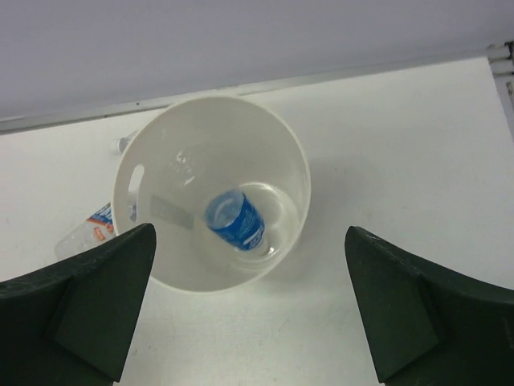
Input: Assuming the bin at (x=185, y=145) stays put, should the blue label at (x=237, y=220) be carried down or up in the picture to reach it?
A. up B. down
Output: A
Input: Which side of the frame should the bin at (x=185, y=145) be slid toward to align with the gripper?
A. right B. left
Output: A
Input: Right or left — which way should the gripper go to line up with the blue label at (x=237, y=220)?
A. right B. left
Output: B
